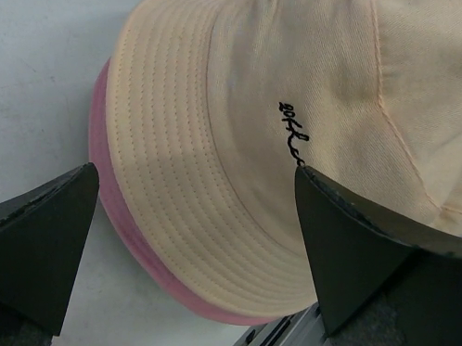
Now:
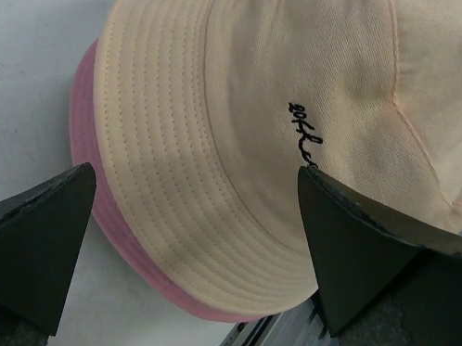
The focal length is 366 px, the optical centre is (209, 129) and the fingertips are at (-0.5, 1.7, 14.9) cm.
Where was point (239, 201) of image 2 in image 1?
[236, 197]
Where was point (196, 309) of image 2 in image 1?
[197, 306]
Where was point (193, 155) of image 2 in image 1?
[193, 151]
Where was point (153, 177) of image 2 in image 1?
[157, 174]
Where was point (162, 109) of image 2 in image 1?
[167, 108]
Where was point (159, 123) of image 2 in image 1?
[163, 121]
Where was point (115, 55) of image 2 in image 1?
[128, 58]
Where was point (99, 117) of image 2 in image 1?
[110, 114]
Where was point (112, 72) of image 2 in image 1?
[124, 74]
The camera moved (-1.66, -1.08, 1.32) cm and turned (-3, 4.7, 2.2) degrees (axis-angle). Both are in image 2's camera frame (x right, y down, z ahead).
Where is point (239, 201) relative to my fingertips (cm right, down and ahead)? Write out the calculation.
In image 1: (236, 197)
Lens distortion: small
Without the rotation = (236, 197) rotated by (3, -4.7, -2.2) degrees = (208, 177)
Parallax in x = 208 - 239 = -31 px
Pixels from centre = 208 - 209 = -1 px
Depth = (focal length * move right - pixels from centre * move ahead) / parallax = (366 * (-1.66) - (-1) * 1.32) / (-31) = (-607.56 - (-1.32)) / (-31) = -606.24 / (-31) = 19.6 cm
Right of the camera = (x - centre x) * depth / focal length = (239 - 209) * 19.6 / 366 = 1.6 cm
Down from the camera = (y - centre y) * depth / focal length = (201 - 129) * 19.6 / 366 = 3.9 cm
Offset = (right, down, depth) - fingertips = (1.6, 3.9, 19.6) - (-0.5, 1.7, 14.9) = (2.1, 2.2, 4.7) cm
Would closing now pinch that exact spot? no
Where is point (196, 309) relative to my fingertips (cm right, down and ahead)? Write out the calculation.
In image 1: (197, 306)
Lens distortion: small
Without the rotation = (197, 306) rotated by (3, -4.7, -2.2) degrees = (174, 285)
Parallax in y = 285 - 309 = -24 px
Pixels from centre = 285 - 129 = 156 px
Depth = (focal length * move down - pixels from centre * move ahead) / parallax = (366 * (-1.08) - 156 * 1.32) / (-24) = (-395.28 - 205.92) / (-24) = -601.2 / (-24) = 25.1 cm
Right of the camera = (x - centre x) * depth / focal length = (196 - 209) * 25.1 / 366 = -0.9 cm
Down from the camera = (y - centre y) * depth / focal length = (309 - 129) * 25.1 / 366 = 12.3 cm
Offset = (right, down, depth) - fingertips = (-0.9, 12.3, 25.1) - (-0.5, 1.7, 14.9) = (-0.4, 10.6, 10.2) cm
Would closing now pinch that exact spot? no
